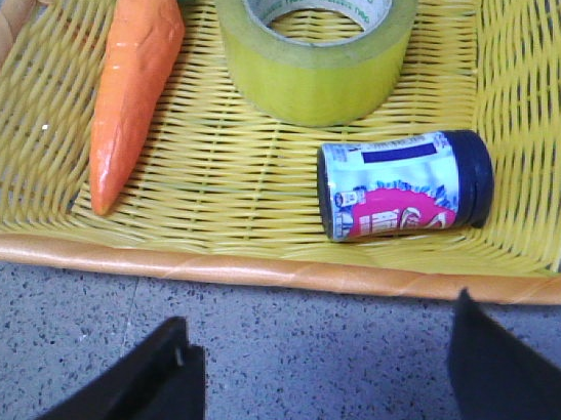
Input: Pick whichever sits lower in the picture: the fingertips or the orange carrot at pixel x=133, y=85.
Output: the fingertips
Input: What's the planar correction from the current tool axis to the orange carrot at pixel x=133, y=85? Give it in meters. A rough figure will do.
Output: left 0.10, then up 0.04
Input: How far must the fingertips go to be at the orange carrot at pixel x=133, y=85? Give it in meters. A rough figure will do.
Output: 0.21
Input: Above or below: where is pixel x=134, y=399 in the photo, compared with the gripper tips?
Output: below
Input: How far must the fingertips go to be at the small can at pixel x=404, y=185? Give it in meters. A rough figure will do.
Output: 0.13
